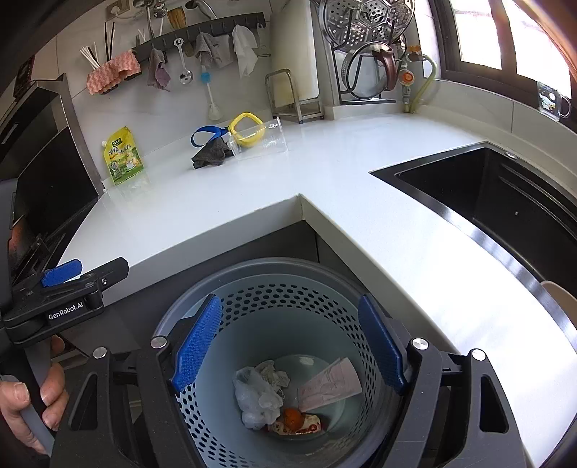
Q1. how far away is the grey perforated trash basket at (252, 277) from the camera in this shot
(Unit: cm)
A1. 27.4

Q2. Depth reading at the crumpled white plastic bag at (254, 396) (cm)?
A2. 31.6

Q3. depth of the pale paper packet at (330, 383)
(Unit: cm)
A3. 26.7

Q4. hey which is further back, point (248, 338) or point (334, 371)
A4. point (248, 338)

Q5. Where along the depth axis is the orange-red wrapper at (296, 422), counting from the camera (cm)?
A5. 29.4

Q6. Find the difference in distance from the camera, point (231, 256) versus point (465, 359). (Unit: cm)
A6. 20.2

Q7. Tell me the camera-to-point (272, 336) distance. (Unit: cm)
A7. 35.4

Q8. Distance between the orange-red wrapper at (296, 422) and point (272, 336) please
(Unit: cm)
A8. 17.0

